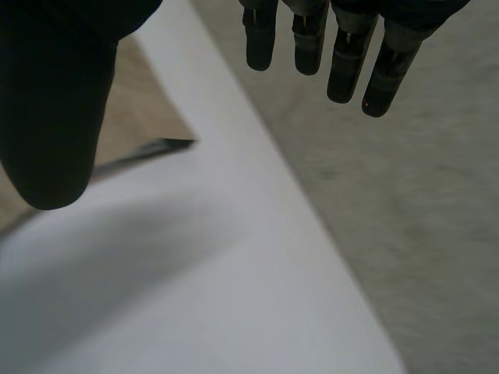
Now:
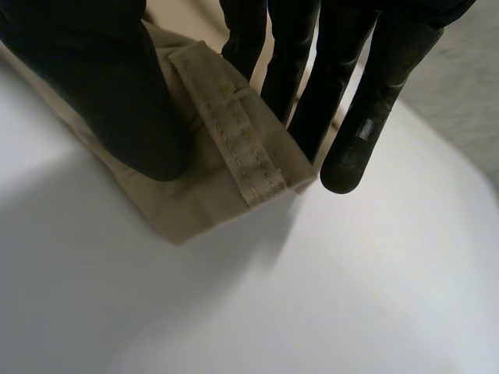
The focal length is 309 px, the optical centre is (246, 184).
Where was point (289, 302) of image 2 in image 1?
out of view
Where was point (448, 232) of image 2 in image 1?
out of view
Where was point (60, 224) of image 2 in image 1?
out of view
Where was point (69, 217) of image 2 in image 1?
out of view
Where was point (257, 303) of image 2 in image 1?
out of view
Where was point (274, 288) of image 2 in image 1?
out of view
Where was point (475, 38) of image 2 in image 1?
[420, 250]
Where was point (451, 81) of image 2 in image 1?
[395, 276]
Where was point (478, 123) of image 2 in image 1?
[411, 321]
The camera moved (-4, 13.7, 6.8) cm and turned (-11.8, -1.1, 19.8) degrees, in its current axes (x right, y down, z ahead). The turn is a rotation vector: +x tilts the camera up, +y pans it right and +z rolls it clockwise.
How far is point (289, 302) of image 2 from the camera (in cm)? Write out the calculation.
In image 1: out of view, so can't triangulate
Depth ≈ 29.9 cm
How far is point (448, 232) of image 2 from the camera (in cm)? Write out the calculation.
In image 1: out of view, so can't triangulate
Depth ≈ 46.5 cm
